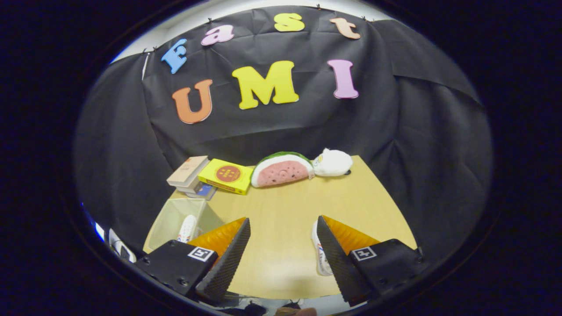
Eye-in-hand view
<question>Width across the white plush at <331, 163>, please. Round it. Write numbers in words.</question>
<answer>twenty centimetres</answer>
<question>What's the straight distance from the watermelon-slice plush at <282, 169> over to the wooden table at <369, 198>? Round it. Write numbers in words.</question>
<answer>forty-one centimetres</answer>
